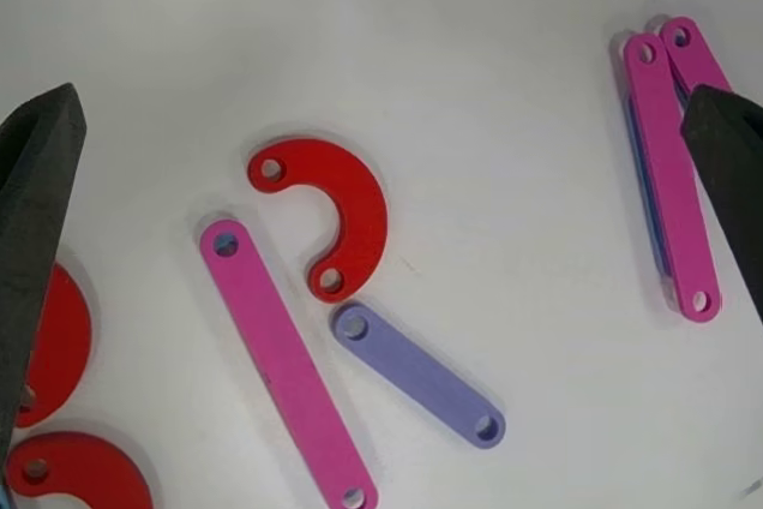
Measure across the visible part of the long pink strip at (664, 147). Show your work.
Real size ~ 13.0 cm
Endpoints: (640, 35), (702, 320)
Size in pixels = sqrt((702 - 640)**2 + (320 - 35)**2) = 292 px
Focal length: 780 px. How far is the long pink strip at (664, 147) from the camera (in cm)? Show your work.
Depth = focal length * real size / size in pixels = 780 * 13.0 / 292 = 34.7 cm
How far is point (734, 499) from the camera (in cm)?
35.0
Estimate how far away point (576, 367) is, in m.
0.337
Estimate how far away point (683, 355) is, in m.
0.349
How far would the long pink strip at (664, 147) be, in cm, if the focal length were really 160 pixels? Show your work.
Depth = focal length * real size / size in pixels = 160 * 13.0 / 292 = 7.1 cm
